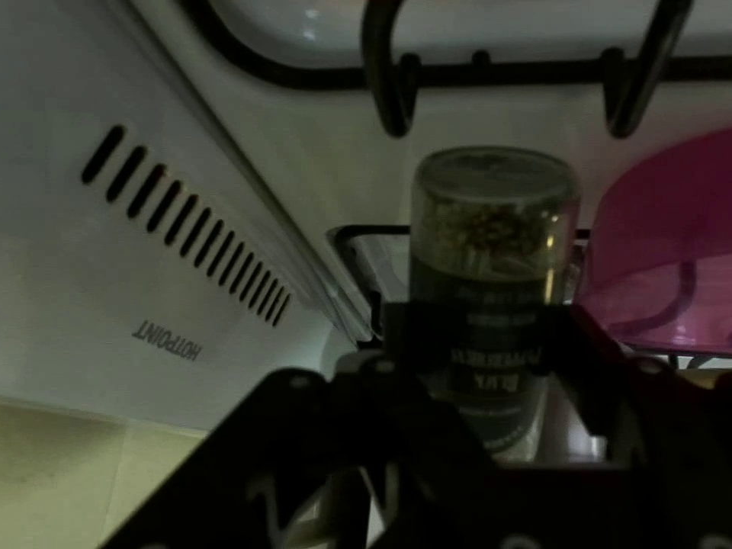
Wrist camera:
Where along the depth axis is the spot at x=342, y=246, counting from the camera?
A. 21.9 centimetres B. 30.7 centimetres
B. 30.7 centimetres
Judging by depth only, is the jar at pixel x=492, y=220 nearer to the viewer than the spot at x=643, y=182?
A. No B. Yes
B. Yes
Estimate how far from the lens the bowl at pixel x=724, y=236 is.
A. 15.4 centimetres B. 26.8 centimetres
A. 15.4 centimetres
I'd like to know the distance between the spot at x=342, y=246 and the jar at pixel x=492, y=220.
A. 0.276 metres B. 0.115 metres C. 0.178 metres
C. 0.178 metres
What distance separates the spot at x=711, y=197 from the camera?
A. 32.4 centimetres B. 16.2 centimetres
B. 16.2 centimetres
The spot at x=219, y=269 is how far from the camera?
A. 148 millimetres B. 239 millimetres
B. 239 millimetres
